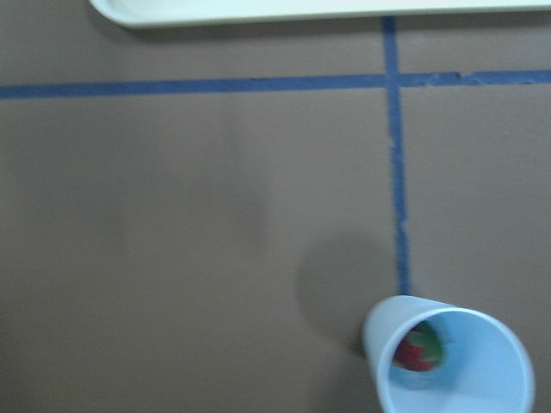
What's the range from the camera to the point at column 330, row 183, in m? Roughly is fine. That's 0.29 metres.
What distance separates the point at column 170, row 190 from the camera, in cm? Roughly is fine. About 29 centimetres from the camera.
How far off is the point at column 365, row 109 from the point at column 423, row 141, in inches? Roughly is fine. Somewhere around 2 inches.
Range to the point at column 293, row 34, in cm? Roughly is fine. Approximately 29 centimetres.
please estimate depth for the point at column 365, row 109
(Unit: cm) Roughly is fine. 29 centimetres.
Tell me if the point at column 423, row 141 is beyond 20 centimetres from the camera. yes
